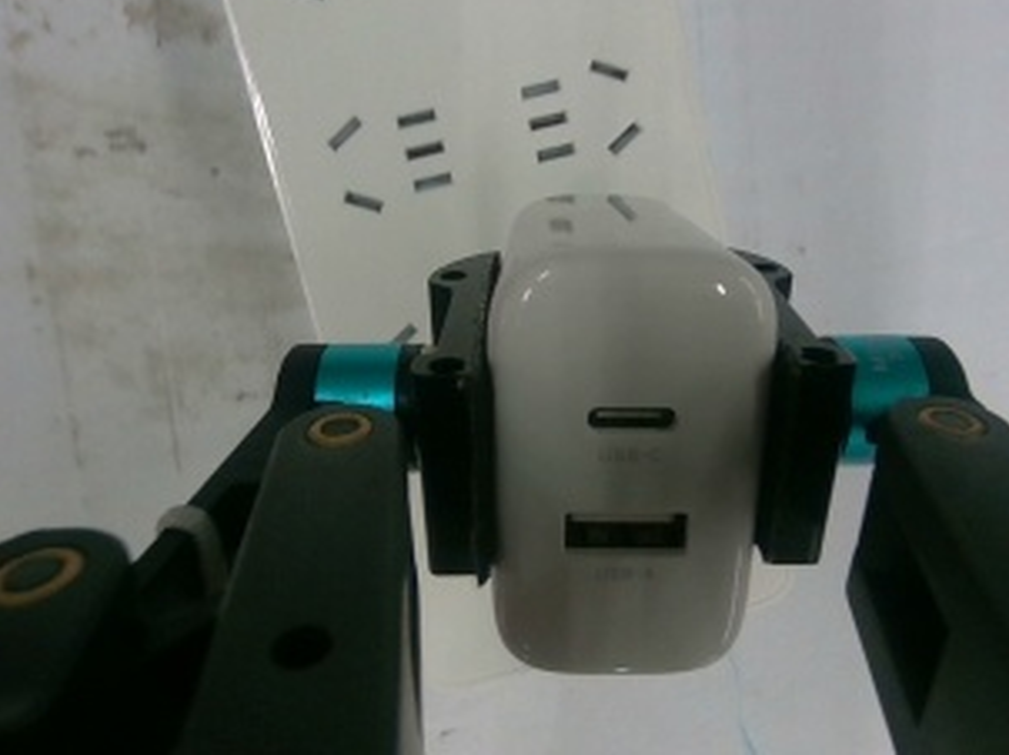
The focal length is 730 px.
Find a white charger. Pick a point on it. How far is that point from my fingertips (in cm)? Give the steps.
Where the fingertips would meet: at (601, 395), depth ≈ 11.2 cm
White charger: at (629, 345), depth ≈ 8.6 cm
Forward = object depth - fingertip depth = 8.6 - 11.2 = -2.6 cm
Right of the fingertips ≈ 0.1 cm
Down from the fingertips ≈ -0.7 cm
Distance = √(forward² + right² + down²) = √((-2.6)² + 0.1² + (-0.7)²) = 2.7 cm
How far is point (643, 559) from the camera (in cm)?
9.3
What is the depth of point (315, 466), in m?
0.07
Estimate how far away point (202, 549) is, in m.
0.07
